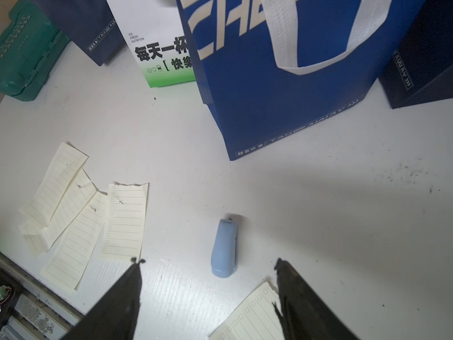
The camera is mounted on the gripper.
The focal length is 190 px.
How much do I need to move up or down, in my own frame, to center the gripper on the navy bag at (289, 60)? I need it in millimetres. No need to be exact. 90 up
In the direction the fingers point, how far is the navy bag at (289, 60) ahead of the jaws? I need it in millimetres. No need to be exact. Just the number. 128
Distance of the lined receipt at (124, 222) from the gripper fingertips? I need it in millimetres. No need to be exact. Just the number. 241
Left or right: where is the navy bag at (289, 60) relative to the jaws? right
